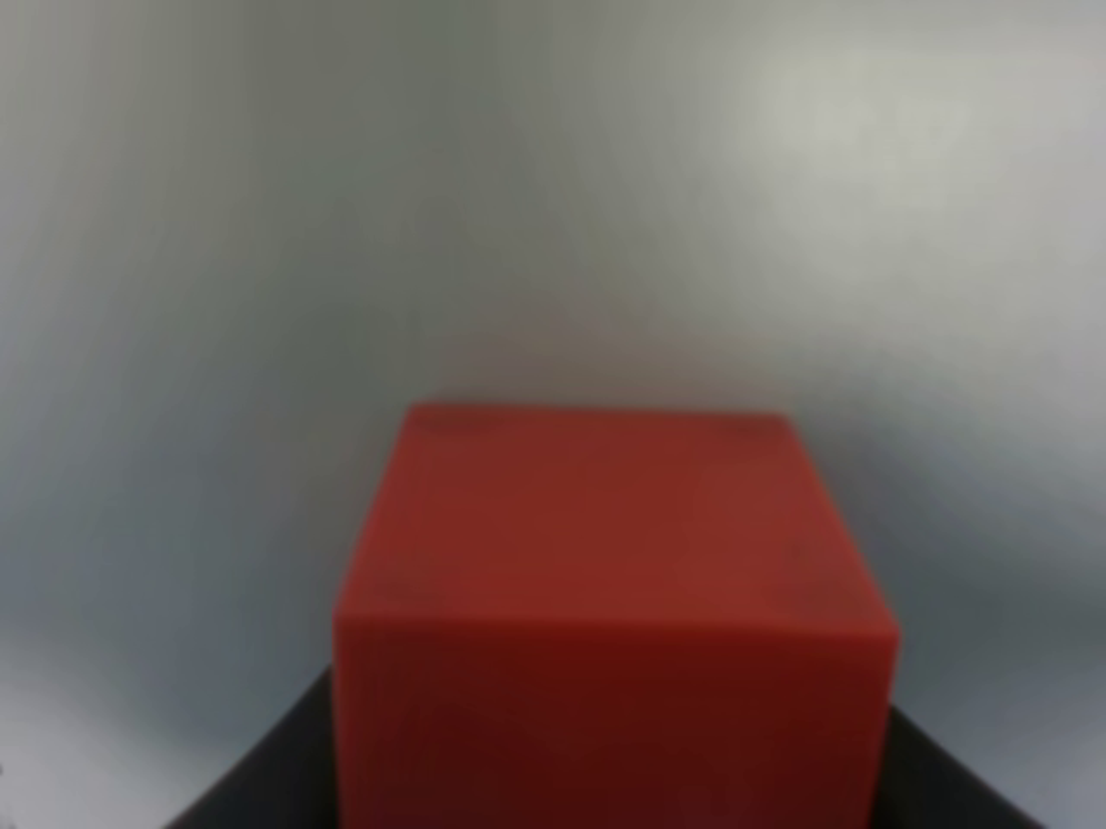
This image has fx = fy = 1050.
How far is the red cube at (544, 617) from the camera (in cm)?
8.3
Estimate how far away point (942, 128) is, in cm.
9.7
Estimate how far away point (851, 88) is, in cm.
9.6
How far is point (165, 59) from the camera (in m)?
0.099
